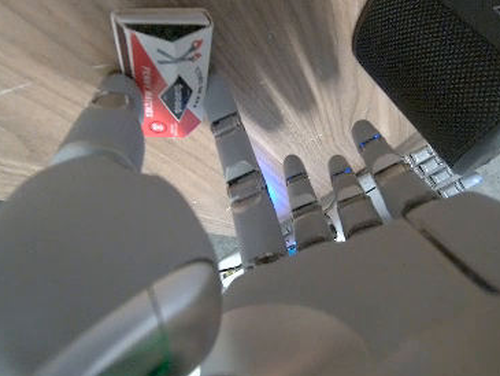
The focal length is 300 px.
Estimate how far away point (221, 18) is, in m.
0.14
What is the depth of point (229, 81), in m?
0.17
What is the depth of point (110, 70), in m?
0.13
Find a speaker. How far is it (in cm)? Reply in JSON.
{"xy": [480, 62], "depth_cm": 13.7}
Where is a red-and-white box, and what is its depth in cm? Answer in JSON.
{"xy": [160, 34], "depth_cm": 10.8}
